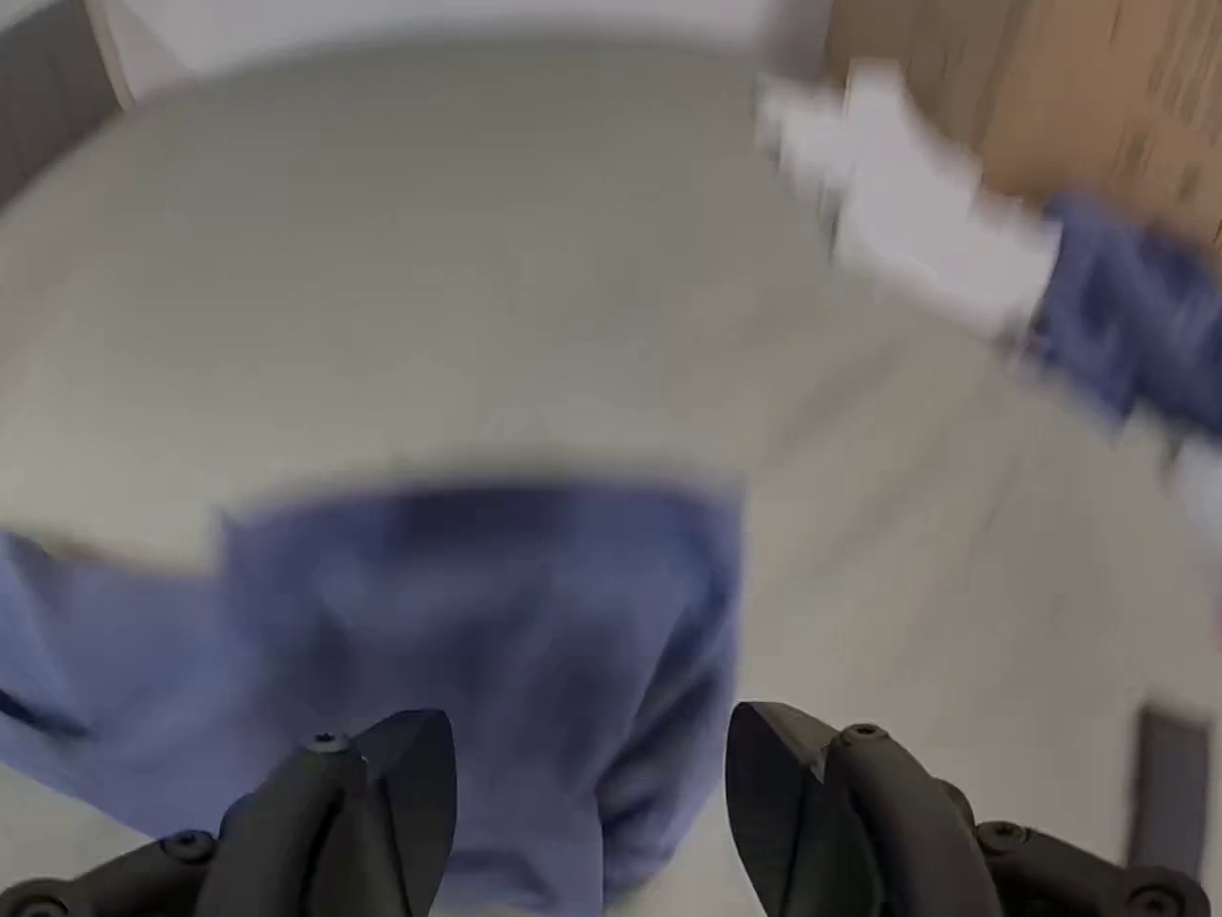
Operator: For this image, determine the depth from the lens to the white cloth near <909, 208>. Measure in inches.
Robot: 12.3 inches
